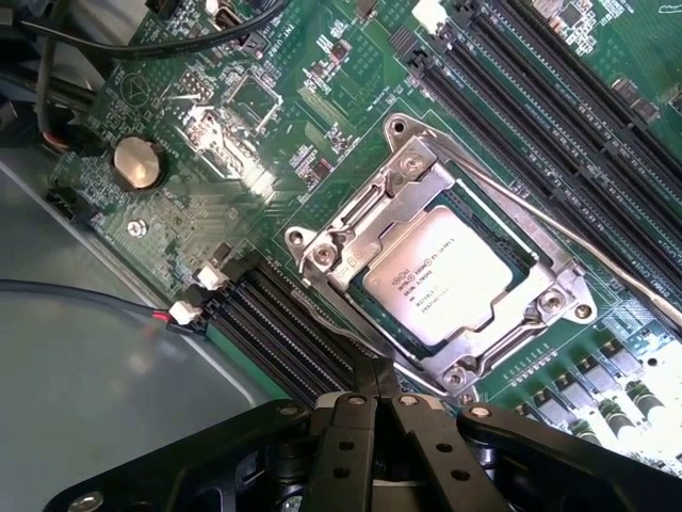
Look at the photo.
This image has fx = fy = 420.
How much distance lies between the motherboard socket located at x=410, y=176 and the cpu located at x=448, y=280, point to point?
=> My estimate is 4.0 cm.
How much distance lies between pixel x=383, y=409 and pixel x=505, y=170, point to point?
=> My estimate is 9.0 cm.
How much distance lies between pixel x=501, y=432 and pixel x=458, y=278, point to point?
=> My estimate is 6.7 cm.
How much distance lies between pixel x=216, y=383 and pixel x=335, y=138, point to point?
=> My estimate is 11.1 cm.
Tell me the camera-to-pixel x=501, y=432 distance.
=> Estimated at 9.4 cm.
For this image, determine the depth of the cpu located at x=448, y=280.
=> 15.3 cm, roughly.
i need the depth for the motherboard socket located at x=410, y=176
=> Around 14.9 cm.
